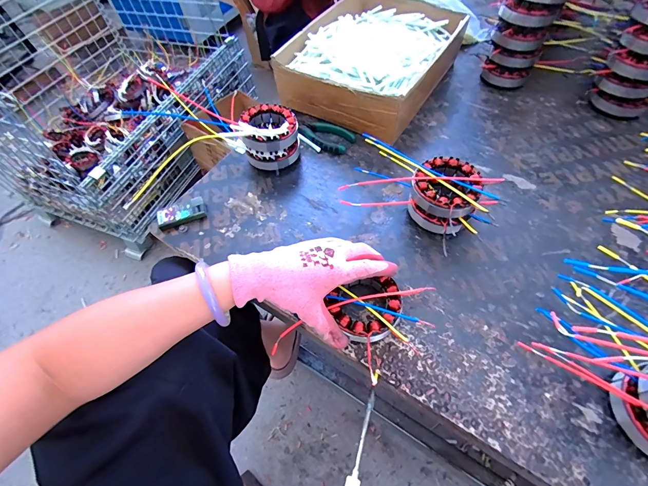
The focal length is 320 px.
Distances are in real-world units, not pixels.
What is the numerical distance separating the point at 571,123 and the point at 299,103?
480 mm

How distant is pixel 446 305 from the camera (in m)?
0.380

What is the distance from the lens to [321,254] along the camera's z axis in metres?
0.330

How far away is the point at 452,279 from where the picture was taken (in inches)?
15.71

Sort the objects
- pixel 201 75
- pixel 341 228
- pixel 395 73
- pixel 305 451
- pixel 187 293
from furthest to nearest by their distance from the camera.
1. pixel 201 75
2. pixel 305 451
3. pixel 395 73
4. pixel 341 228
5. pixel 187 293

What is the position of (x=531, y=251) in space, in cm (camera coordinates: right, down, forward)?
(27.3, 1.2, 41.5)

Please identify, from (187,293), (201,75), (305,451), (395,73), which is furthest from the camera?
(201,75)

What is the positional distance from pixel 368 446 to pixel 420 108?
76.5 centimetres

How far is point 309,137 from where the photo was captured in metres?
0.535

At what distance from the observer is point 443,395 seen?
0.325 meters

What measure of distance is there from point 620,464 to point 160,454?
439 mm

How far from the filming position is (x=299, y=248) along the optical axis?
1.103 ft

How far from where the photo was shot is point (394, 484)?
2.379 ft

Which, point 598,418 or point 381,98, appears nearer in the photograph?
point 598,418

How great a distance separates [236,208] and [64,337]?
25.5 cm

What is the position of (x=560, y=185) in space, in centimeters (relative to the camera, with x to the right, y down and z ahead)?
(35.5, -8.6, 47.4)

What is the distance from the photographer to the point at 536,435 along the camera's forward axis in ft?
0.997

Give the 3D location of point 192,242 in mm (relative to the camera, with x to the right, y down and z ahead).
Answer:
(-184, -1, 441)

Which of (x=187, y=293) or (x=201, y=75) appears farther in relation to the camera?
(x=201, y=75)

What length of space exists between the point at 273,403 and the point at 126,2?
5.099 ft

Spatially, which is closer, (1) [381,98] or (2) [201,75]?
(1) [381,98]

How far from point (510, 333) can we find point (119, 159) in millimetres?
1020

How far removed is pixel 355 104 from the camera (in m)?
0.499
